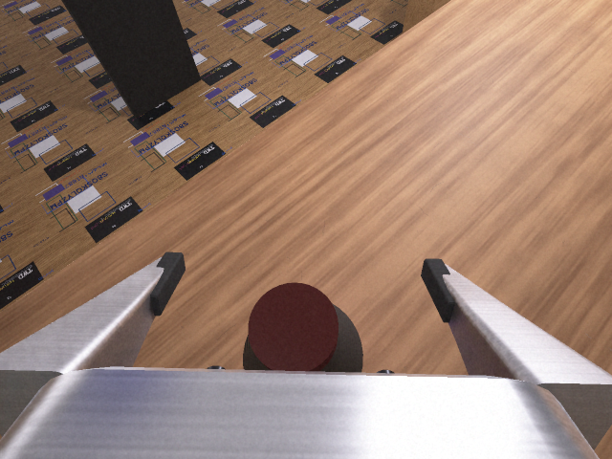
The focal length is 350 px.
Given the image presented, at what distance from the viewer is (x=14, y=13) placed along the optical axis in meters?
1.97

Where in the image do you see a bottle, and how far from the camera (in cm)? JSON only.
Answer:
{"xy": [300, 333], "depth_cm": 11.4}

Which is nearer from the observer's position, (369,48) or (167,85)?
(167,85)

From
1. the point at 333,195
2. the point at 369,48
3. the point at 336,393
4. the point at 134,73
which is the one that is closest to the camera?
the point at 336,393

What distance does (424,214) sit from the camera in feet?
1.07

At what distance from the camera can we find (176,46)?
1415mm

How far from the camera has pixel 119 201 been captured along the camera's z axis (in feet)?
4.21

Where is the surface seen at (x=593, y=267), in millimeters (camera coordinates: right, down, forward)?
(240, 32, 293)

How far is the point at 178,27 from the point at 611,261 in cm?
155.0

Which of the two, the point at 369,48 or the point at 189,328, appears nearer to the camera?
the point at 189,328

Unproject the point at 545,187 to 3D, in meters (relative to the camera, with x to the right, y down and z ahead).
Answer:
(0.228, -0.040, 0.334)

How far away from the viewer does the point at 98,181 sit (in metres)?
1.34

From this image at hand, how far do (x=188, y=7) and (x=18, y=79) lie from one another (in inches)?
35.99

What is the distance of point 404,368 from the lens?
263mm

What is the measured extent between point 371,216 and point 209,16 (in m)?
1.96

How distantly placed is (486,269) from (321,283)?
0.459ft

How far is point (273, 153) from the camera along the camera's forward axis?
14.72 inches

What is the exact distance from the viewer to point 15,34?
73.28 inches
